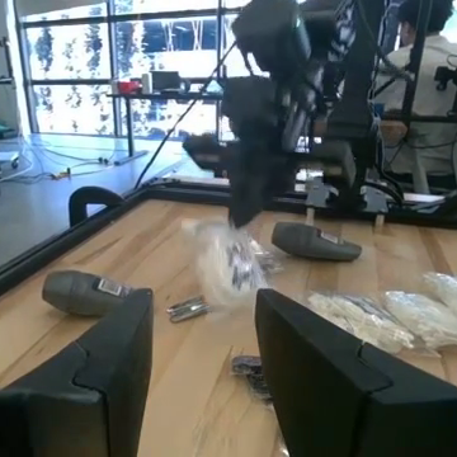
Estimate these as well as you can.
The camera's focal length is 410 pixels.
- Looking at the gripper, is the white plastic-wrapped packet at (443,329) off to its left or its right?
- Right.
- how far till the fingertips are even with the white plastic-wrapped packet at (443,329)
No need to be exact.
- 22 centimetres.
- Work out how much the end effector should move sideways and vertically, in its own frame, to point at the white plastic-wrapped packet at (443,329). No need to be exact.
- Right by 23 centimetres, down by 15 centimetres.
